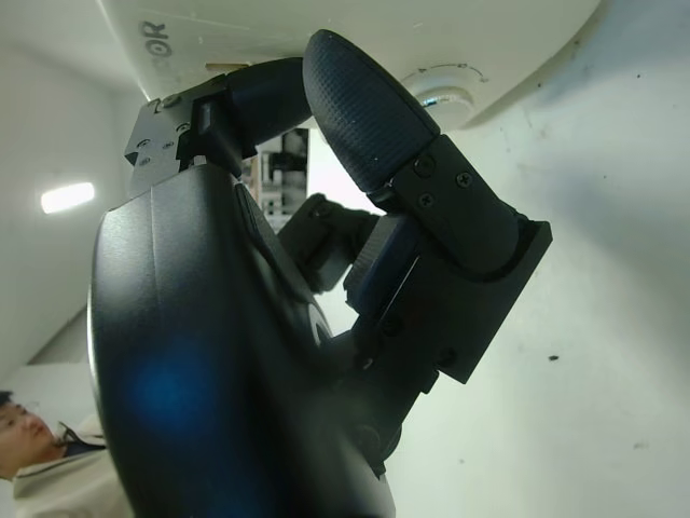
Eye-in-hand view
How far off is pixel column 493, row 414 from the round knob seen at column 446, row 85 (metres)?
0.172 metres
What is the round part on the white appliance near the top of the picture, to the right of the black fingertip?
A control knob
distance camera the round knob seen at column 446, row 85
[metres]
0.133 metres
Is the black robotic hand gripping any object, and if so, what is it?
No object is clearly visible in the grasp of the robotic hand.
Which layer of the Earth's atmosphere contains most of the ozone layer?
The stratosphere
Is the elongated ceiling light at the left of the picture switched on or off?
The ceiling light is switched on.
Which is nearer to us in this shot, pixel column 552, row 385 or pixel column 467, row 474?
pixel column 552, row 385
